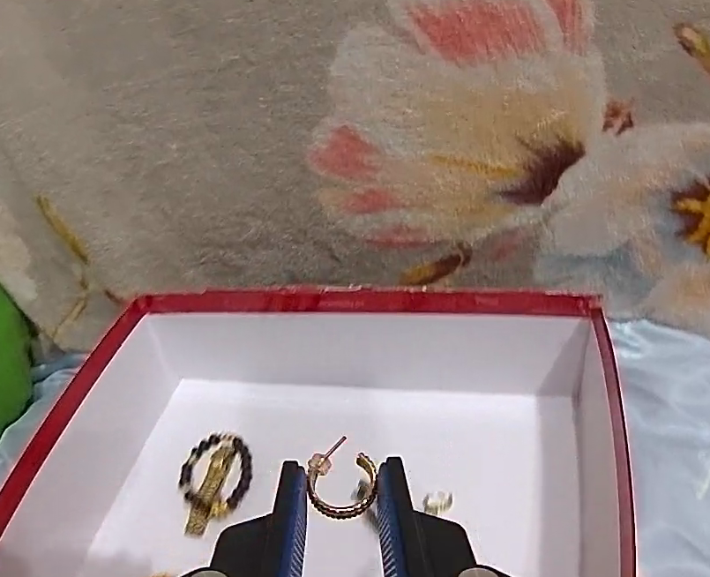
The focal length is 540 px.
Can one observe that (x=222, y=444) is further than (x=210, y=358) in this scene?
No

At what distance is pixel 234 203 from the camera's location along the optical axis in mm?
369

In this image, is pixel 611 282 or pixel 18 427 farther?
pixel 18 427

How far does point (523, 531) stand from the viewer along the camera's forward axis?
0.934ft

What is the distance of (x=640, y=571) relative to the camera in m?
0.25

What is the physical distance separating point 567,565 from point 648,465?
8.5 centimetres

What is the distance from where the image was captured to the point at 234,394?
16.34 inches

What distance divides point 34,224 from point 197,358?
0.18 meters

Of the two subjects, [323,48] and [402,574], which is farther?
[323,48]

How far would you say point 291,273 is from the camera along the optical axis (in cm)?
40.9

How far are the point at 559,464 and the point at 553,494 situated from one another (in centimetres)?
2.2

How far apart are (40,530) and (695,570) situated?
0.40m

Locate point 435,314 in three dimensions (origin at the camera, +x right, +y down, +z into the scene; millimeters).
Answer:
(50, 16, 340)

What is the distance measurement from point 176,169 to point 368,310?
0.531 ft

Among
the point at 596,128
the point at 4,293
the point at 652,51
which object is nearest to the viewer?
the point at 652,51

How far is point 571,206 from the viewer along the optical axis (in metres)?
0.31

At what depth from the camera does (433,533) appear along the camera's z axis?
88 mm

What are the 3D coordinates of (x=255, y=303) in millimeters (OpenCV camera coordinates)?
(-68, 9, 370)

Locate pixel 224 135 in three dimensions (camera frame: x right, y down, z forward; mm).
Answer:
(-82, -98, 332)

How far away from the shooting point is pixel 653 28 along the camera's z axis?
8.97 inches

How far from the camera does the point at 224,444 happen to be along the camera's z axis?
37.4 cm

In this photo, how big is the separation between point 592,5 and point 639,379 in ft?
0.79

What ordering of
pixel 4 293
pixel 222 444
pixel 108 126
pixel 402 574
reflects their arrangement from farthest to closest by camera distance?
pixel 4 293 → pixel 222 444 → pixel 108 126 → pixel 402 574
